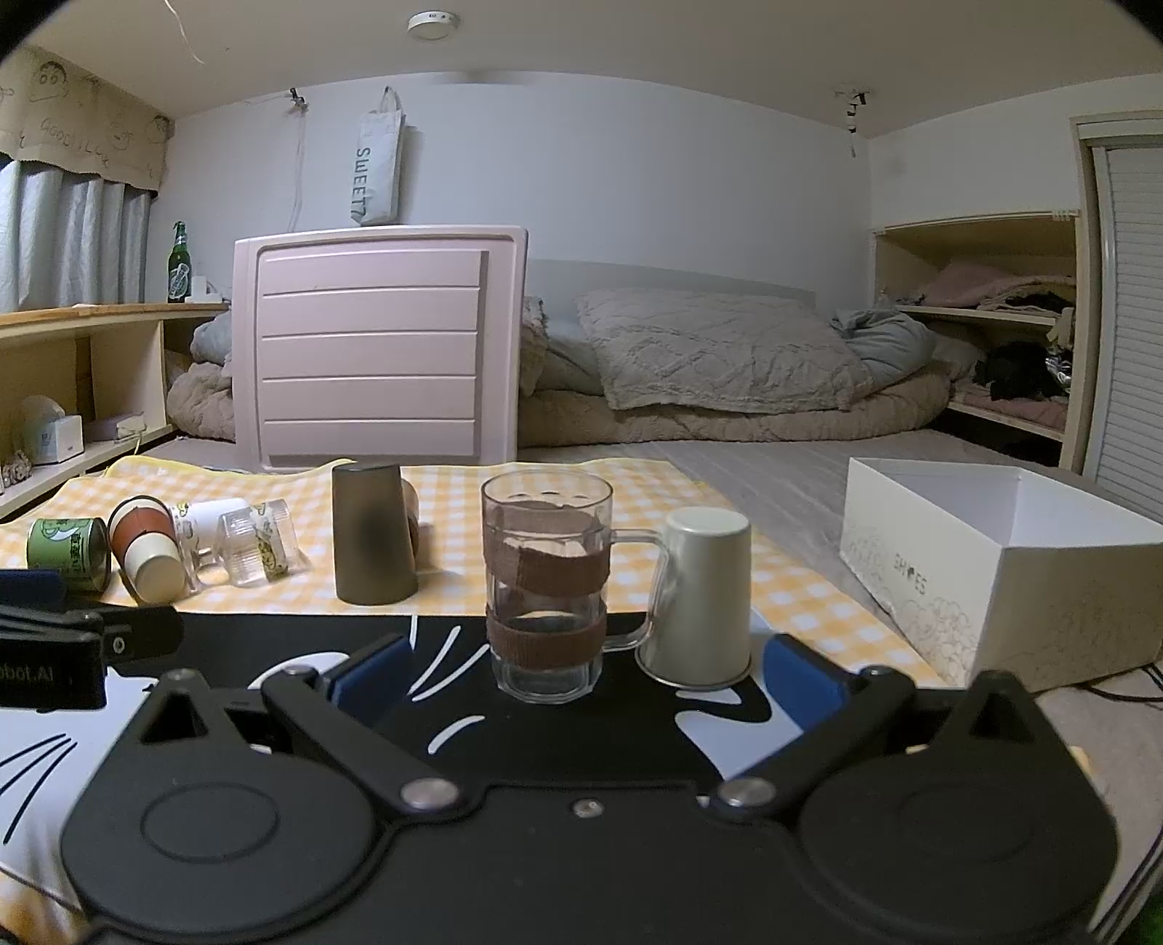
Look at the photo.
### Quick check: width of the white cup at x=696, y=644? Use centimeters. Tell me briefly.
Looks like 6.1 cm.

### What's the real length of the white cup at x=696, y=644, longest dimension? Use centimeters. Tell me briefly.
Around 12.0 cm, longest side.

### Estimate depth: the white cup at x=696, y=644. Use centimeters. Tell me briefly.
The white cup at x=696, y=644 sits about 33.1 cm away.

